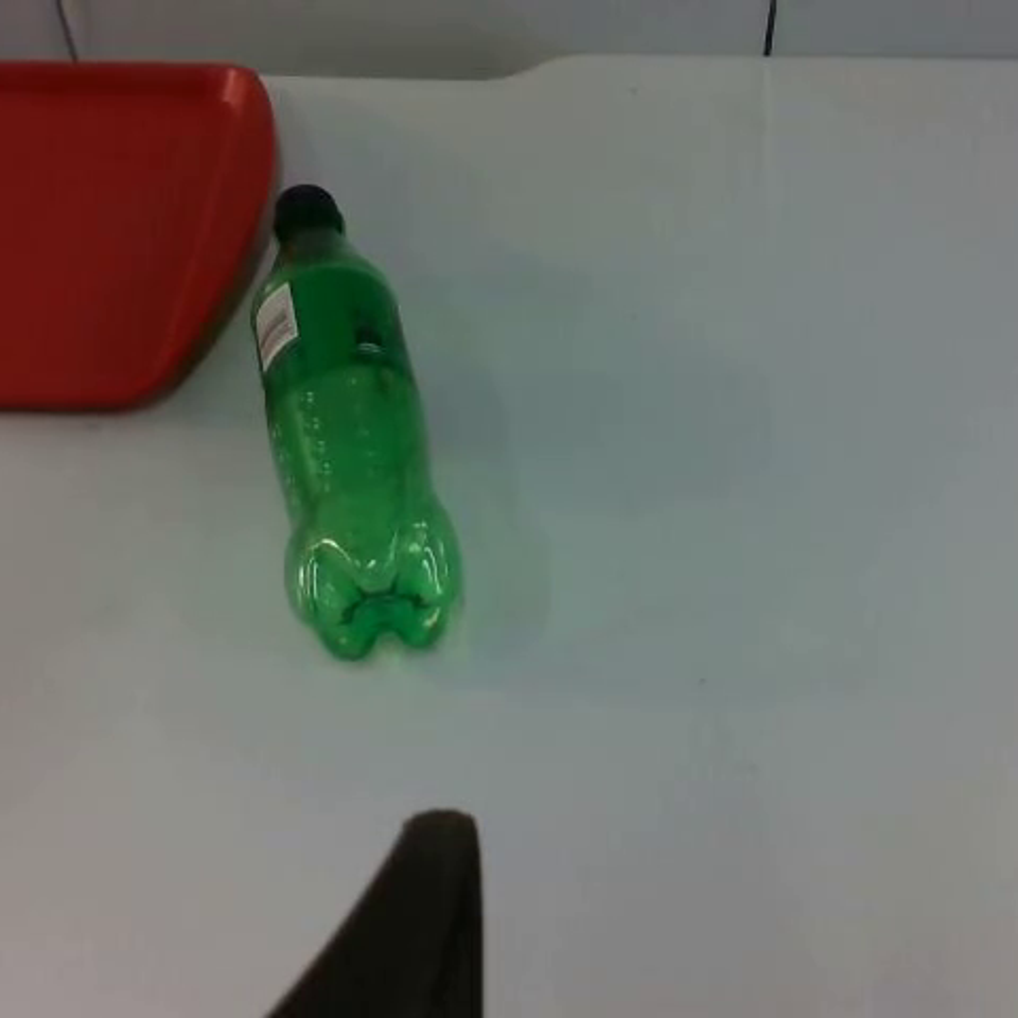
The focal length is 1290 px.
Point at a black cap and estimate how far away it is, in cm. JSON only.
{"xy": [306, 206], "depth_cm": 58.0}
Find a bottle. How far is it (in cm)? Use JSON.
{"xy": [372, 560], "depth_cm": 44.7}
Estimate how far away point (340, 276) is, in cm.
52.3
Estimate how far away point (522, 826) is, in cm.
43.2
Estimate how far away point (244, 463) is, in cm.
53.9
